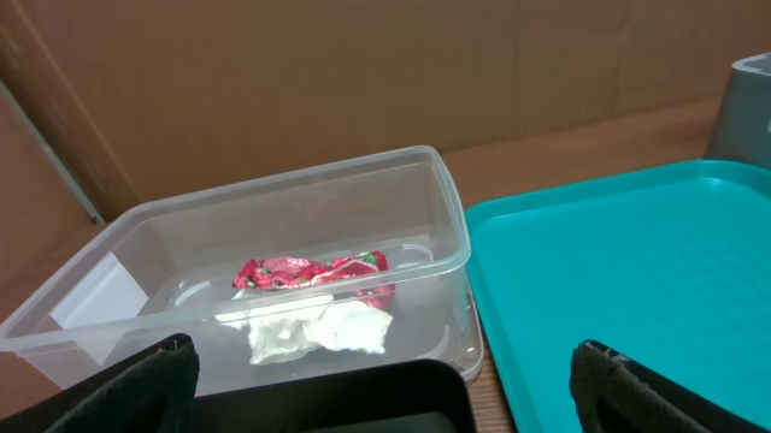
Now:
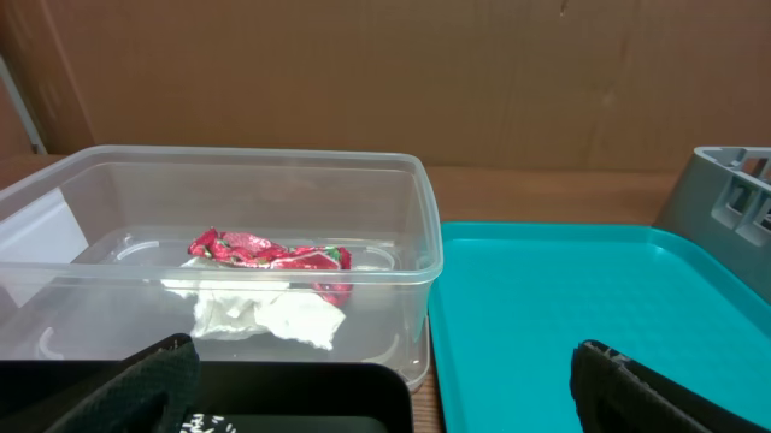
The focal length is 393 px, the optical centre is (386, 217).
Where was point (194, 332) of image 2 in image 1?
[253, 360]
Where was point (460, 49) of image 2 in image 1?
[455, 27]
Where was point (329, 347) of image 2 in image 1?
[381, 350]
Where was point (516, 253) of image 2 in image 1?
[556, 218]
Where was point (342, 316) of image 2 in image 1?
[390, 318]
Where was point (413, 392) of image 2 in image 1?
[472, 381]
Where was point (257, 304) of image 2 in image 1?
[305, 322]
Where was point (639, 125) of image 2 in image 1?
[665, 55]
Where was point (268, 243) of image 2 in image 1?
[306, 262]
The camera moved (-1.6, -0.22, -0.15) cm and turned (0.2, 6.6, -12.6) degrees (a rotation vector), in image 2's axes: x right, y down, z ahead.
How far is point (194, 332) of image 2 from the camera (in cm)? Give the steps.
Match in image 1: (253, 360)
Lens distortion: small
With the camera's turn undone = (253, 360) rotated by (-0.2, -6.6, 12.6) degrees = (170, 330)
Parallax in x = 170 − 194 = -24 px
Pixels from centre = 170 − 386 = -216 px
Depth = (focal length × move right − pixels from centre × move ahead) / parallax = (393 × (-1.6) − (-216) × (-0.15)) / (-24) = (-628.8 − 32.4) / (-24) = -661.2 / (-24) = 27.6 cm
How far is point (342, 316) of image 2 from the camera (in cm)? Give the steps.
Match in image 1: (390, 318)
Lens distortion: small
With the camera's turn undone = (390, 318) rotated by (-0.2, -6.6, 12.6) degrees = (322, 314)
Parallax in x = 322 − 342 = -20 px
Pixels from centre = 322 − 386 = -64 px
Depth = (focal length × move right − pixels from centre × move ahead) / parallax = (393 × (-1.6) − (-64) × (-0.15)) / (-20) = (-628.8 − 9.6) / (-20) = -638.4 / (-20) = 31.9 cm
